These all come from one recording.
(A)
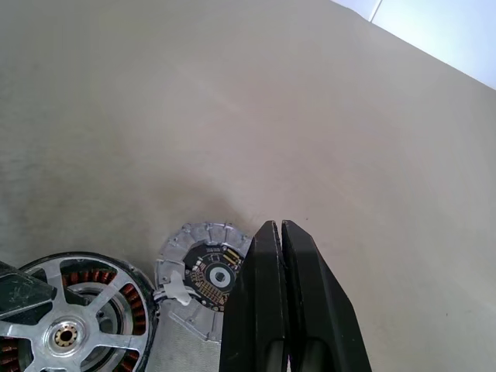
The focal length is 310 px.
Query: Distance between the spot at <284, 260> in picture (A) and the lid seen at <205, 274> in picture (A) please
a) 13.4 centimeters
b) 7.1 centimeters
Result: a
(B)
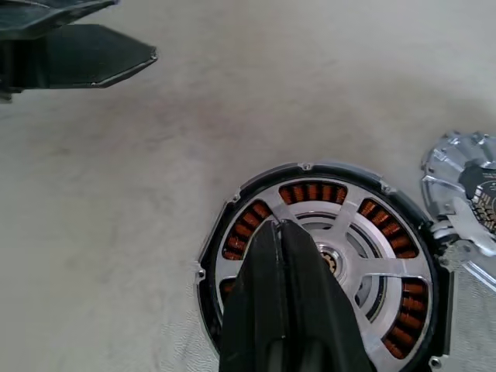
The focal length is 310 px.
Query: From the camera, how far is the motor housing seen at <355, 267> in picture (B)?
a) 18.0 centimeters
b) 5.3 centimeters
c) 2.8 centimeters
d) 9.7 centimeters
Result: d
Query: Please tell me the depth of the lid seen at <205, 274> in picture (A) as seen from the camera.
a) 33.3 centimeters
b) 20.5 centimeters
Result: b
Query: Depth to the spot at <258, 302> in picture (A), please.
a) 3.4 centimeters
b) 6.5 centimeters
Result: b
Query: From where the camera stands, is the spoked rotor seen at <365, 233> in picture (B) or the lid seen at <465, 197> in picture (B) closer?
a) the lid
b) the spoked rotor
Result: b
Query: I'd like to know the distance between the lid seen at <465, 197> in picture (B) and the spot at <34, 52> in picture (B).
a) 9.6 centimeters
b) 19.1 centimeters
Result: b
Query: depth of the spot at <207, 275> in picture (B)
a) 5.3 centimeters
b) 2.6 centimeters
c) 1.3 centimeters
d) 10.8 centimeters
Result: d
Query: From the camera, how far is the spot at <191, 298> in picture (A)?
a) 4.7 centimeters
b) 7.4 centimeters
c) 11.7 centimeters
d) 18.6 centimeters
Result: d
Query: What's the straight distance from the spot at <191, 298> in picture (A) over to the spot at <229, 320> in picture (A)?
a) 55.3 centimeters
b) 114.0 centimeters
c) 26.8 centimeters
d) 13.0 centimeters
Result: d
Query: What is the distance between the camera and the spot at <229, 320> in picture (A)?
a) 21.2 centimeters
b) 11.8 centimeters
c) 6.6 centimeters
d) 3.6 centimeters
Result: c
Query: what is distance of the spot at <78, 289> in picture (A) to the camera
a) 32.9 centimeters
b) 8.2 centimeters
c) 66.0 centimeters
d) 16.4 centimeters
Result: d
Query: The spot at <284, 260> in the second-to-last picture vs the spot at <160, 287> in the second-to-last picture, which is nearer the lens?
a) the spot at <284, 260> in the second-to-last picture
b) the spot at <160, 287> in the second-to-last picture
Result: a
